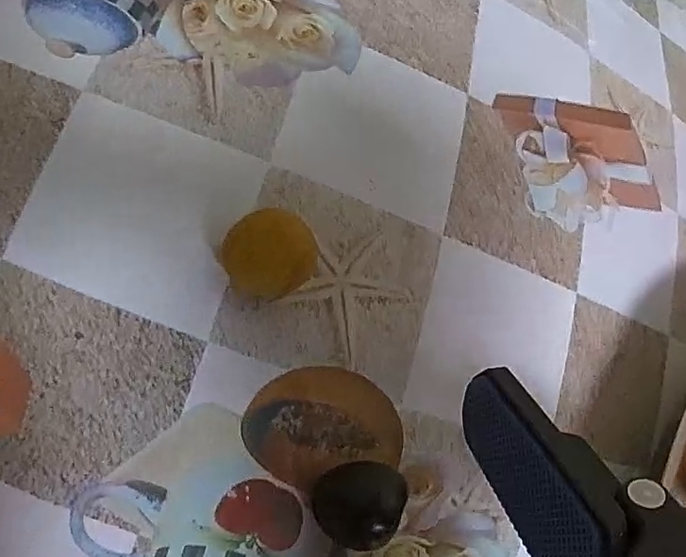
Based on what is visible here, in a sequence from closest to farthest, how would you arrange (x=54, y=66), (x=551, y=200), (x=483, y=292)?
(x=54, y=66), (x=483, y=292), (x=551, y=200)

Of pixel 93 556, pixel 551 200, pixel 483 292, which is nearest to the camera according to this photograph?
pixel 93 556

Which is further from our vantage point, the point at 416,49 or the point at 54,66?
the point at 416,49

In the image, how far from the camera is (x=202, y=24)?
187mm

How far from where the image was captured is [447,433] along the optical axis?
0.192 m

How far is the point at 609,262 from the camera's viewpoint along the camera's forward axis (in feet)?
0.768

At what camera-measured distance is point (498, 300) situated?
208mm

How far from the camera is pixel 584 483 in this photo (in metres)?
0.083

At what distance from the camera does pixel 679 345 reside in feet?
0.804

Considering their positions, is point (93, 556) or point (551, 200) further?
point (551, 200)

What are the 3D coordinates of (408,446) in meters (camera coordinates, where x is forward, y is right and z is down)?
(0.186, 0.023, 0.055)

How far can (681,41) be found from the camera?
0.303 metres

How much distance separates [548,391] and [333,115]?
0.131 m

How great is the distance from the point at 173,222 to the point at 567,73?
193 millimetres

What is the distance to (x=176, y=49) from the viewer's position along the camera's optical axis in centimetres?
18.1

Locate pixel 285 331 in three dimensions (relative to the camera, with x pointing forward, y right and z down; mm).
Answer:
(178, -17, 16)

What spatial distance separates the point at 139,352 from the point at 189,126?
0.074m

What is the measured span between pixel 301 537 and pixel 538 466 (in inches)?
3.86

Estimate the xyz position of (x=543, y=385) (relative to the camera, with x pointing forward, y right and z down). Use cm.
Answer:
(20.9, 7.7, 4.2)

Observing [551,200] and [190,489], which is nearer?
[190,489]

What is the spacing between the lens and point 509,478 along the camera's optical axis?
10.2 centimetres

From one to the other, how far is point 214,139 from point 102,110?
1.50 inches
